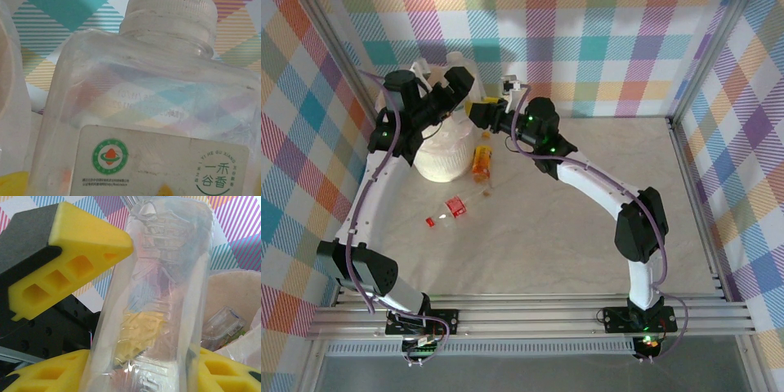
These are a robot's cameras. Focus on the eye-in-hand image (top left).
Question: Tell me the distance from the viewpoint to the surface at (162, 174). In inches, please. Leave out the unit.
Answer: 2.9

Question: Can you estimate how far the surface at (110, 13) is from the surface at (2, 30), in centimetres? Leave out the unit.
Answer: 19.8

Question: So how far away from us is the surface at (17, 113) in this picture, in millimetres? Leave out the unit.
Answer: 203

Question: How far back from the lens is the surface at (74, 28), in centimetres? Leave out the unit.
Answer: 39.9

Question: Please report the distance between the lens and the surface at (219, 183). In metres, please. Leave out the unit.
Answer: 0.078

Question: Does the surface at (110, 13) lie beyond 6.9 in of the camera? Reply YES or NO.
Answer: YES

